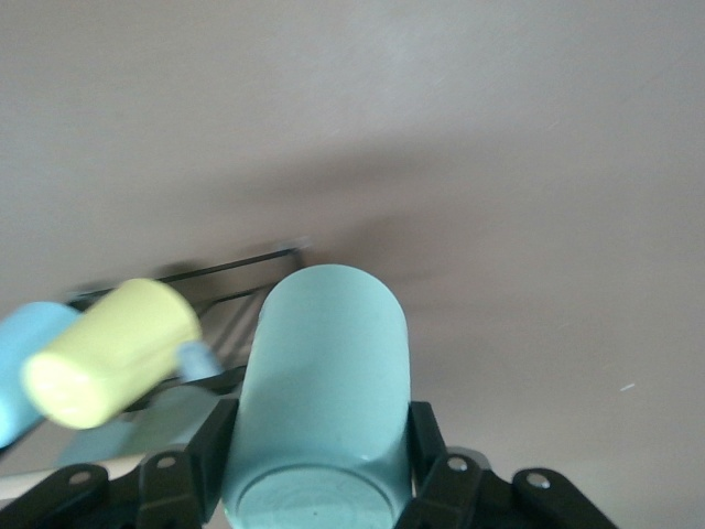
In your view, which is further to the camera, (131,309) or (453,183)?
(453,183)

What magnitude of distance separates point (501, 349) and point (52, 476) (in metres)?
0.374

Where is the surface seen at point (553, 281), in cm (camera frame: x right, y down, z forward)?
(17.9, 1.4, 38.3)

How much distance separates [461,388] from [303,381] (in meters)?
0.325

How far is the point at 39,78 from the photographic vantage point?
1.111ft

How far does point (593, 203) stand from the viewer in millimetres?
357

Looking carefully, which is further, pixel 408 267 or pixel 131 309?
pixel 408 267

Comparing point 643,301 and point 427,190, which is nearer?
point 427,190

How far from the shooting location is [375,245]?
14.85 inches

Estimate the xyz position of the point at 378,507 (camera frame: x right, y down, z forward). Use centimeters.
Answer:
(0.7, 6.9, 12.2)

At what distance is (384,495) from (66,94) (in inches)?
15.22

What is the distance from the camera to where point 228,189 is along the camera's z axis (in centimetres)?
36.4

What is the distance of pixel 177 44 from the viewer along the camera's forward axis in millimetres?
326

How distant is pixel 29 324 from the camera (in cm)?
28.4

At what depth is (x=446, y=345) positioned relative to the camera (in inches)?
16.14

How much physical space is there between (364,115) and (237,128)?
0.340 ft

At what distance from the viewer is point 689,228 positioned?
0.362m
